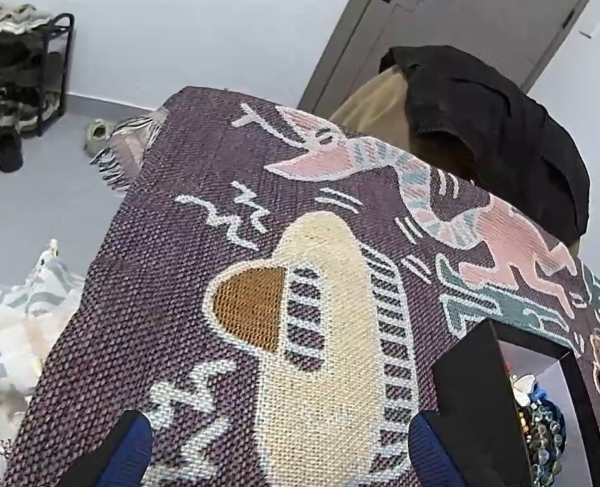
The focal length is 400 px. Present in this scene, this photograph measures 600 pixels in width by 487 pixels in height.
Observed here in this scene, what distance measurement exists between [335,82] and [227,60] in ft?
1.47

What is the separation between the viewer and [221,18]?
4.503 ft

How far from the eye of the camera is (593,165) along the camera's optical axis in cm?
112.5

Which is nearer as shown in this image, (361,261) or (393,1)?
(361,261)

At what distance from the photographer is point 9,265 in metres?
0.94

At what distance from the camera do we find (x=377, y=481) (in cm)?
17.7

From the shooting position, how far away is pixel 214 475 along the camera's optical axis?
149 millimetres

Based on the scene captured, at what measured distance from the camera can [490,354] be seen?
206 millimetres

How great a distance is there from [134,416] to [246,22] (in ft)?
5.25

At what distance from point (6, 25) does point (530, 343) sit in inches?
68.49

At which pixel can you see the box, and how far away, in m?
[475,376], 0.210 m

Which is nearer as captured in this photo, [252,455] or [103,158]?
[252,455]

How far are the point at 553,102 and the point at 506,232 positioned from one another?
1.38m

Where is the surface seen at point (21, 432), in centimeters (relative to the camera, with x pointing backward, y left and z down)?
(-11.3, 10.8, 6.9)

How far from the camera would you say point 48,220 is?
3.661 ft

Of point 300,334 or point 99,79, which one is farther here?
point 99,79

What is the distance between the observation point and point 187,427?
160mm

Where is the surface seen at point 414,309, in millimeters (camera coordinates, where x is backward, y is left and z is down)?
(-288, -87, 48)
